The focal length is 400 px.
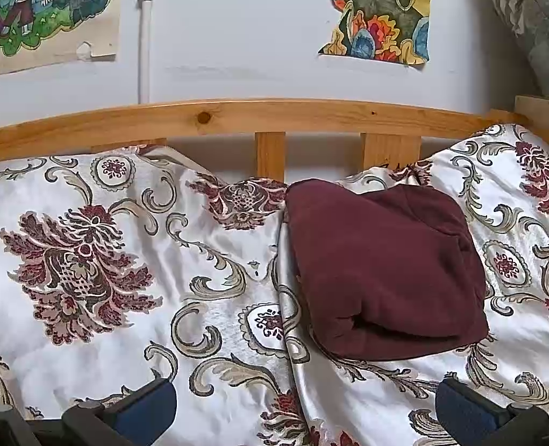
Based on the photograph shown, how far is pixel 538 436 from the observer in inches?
2.61

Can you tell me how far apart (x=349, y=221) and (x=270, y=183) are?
0.227 metres

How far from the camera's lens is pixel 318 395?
27.5cm

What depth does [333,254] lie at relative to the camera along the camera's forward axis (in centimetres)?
36.4

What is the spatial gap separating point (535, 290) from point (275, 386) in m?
0.352

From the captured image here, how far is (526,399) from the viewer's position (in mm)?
263

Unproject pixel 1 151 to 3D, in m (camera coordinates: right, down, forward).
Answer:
(-0.424, -0.127, 0.517)

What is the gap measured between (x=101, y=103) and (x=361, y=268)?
20.36 inches

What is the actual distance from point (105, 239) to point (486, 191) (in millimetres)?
534

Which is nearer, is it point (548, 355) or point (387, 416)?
point (387, 416)

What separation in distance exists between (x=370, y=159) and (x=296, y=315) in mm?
418

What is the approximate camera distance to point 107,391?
264mm

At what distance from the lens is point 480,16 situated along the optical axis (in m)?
0.739

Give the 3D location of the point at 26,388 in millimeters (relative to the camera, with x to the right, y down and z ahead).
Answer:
(-175, 105, 223)

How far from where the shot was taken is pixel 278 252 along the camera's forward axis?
1.548 feet

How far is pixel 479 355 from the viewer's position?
324 mm

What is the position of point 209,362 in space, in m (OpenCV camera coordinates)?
(-0.055, 0.113, 0.316)

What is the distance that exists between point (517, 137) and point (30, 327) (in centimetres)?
74.6

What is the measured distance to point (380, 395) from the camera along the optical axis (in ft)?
0.956

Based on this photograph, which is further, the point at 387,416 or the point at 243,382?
the point at 243,382

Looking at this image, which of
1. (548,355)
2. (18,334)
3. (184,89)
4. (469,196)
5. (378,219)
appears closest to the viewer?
(18,334)

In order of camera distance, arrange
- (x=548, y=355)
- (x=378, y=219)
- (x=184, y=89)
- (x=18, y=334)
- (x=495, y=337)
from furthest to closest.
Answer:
(x=184, y=89), (x=378, y=219), (x=495, y=337), (x=548, y=355), (x=18, y=334)

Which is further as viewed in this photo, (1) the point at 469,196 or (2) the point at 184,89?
(2) the point at 184,89
